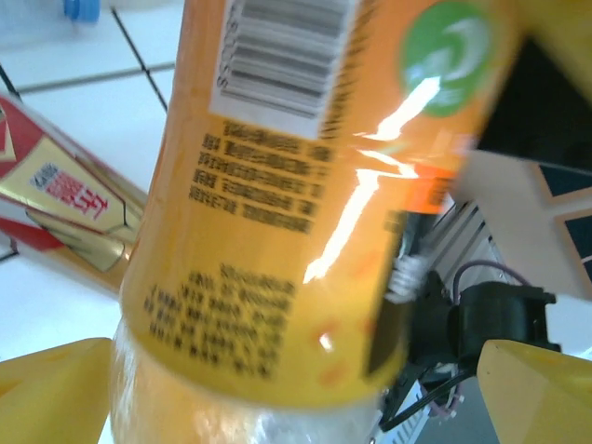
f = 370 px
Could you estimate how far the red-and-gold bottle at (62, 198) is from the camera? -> 0.192 metres
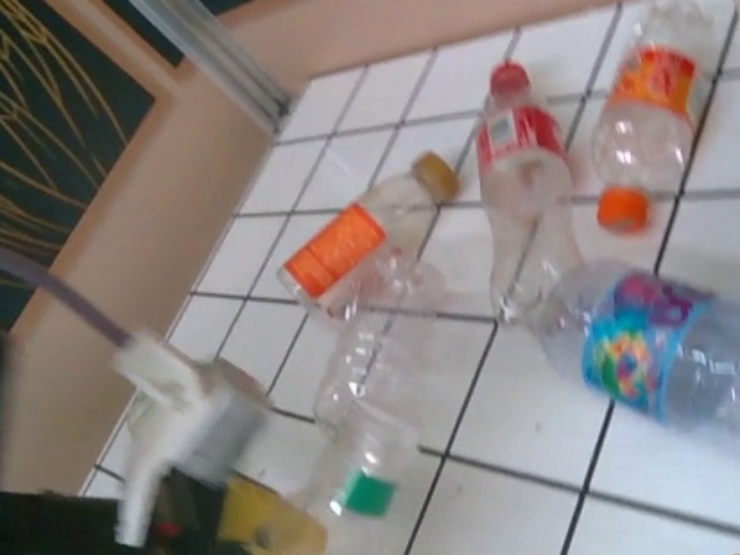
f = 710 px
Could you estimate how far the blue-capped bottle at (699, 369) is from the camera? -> 0.308 metres
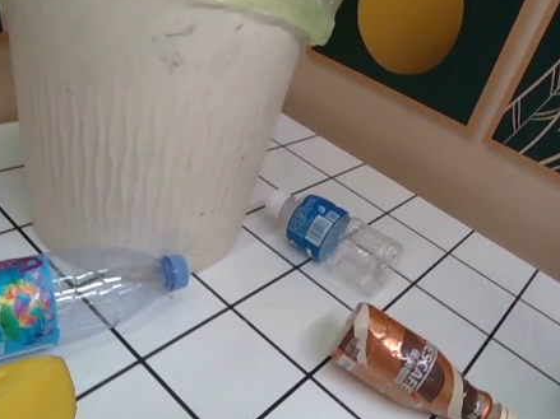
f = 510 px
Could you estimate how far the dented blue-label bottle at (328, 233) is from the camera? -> 0.534 metres
